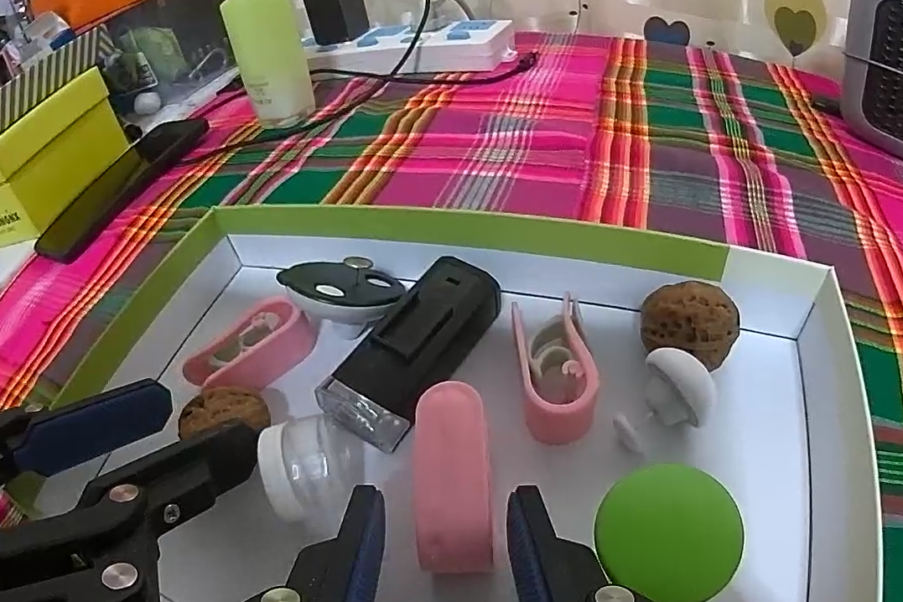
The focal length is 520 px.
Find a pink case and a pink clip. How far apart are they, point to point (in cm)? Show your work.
Pink case: pixel (451, 459), depth ≈ 12.2 cm
Pink clip: pixel (558, 371), depth ≈ 14.5 cm
Offset across the image ≈ 3.8 cm
Depth offset = 14.5 - 12.2 = 2.3 cm
Total distance = √(offset across the image² + depth offset²) = √(3.8² + 2.3²) = 4.4 cm
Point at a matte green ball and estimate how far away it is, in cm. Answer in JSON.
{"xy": [665, 526], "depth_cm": 9.7}
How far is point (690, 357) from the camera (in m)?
0.128
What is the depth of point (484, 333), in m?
0.169
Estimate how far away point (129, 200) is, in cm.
30.4
